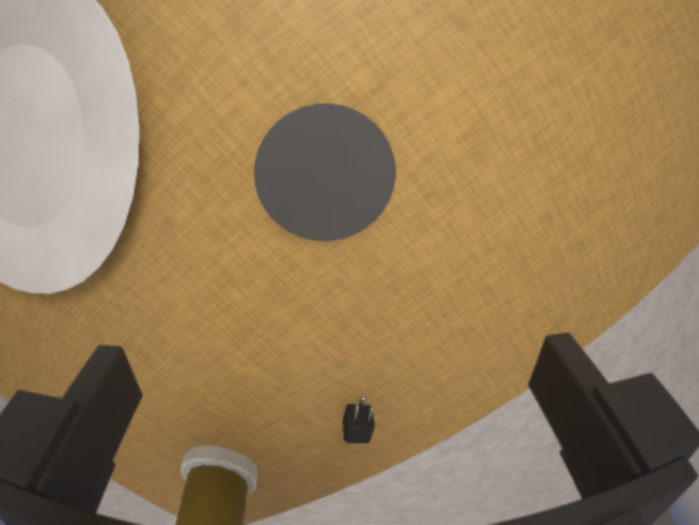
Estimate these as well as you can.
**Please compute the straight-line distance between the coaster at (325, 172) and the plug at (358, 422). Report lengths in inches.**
8.5 inches.

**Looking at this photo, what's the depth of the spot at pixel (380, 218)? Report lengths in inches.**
10.1 inches.

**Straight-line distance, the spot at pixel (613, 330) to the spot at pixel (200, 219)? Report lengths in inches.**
60.1 inches.

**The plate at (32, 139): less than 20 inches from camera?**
Yes.

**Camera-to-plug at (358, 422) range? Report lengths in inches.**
12.4 inches.

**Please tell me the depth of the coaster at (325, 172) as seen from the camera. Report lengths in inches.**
9.3 inches.

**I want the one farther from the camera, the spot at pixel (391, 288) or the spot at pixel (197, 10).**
The spot at pixel (391, 288).

